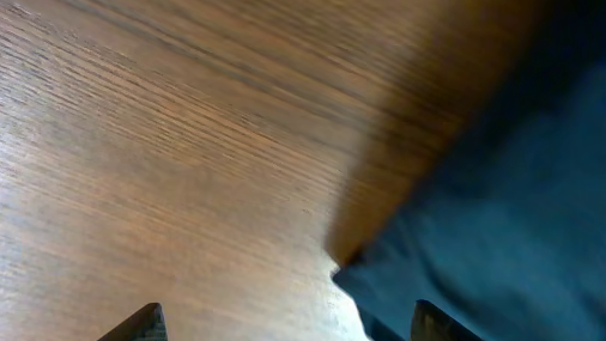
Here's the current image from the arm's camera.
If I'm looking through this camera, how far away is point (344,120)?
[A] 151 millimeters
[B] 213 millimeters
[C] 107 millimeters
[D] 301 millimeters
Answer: A
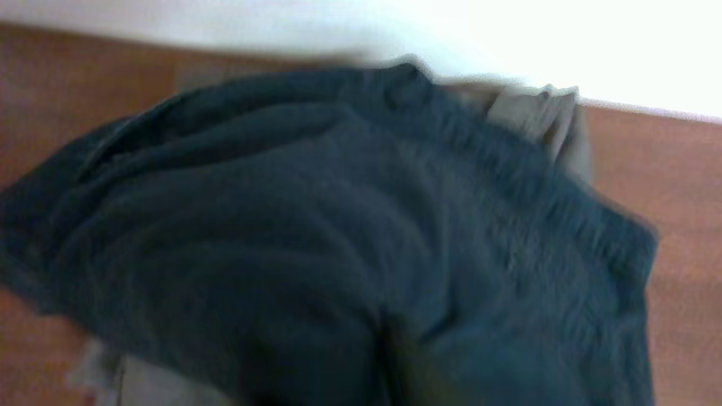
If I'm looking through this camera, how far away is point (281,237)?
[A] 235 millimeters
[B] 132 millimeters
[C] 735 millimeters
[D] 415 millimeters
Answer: A
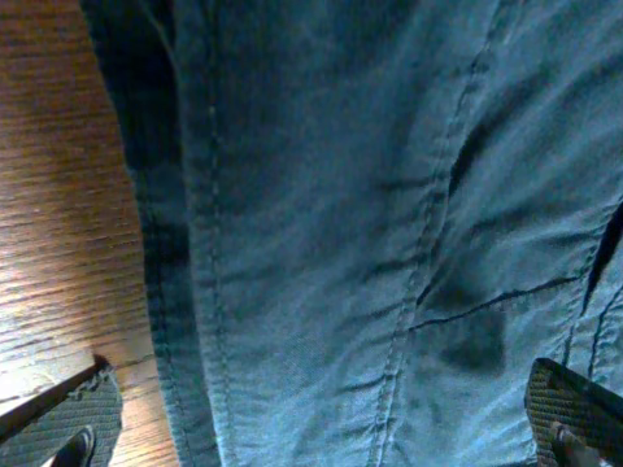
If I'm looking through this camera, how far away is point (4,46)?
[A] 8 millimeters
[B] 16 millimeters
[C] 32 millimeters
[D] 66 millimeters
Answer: D
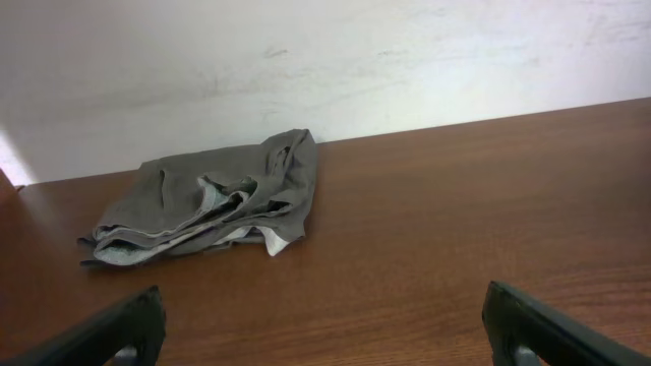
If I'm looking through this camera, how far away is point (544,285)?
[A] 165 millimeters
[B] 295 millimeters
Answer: B
